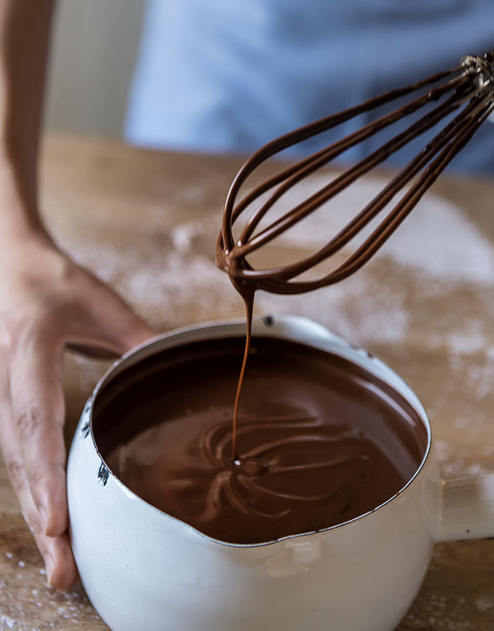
<question>Could you estimate how far the melted chocolate is from the camera?</question>
<answer>~0.461 m</answer>
<question>Check the length of the melted chocolate.</question>
<answer>~0.135 m</answer>
